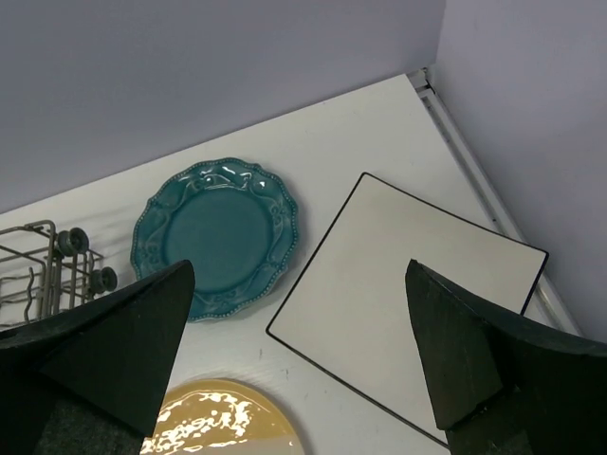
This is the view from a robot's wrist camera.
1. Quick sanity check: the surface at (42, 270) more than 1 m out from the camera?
No
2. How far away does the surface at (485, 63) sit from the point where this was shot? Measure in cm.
Roughly 40.8 cm from the viewpoint.
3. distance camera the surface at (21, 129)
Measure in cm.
Close to 42.1 cm.
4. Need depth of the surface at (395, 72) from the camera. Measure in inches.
I'd estimate 20.7 in.
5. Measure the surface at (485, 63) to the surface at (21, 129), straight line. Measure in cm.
About 52.8 cm, straight-line.
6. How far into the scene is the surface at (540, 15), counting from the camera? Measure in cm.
It's about 31.3 cm away.
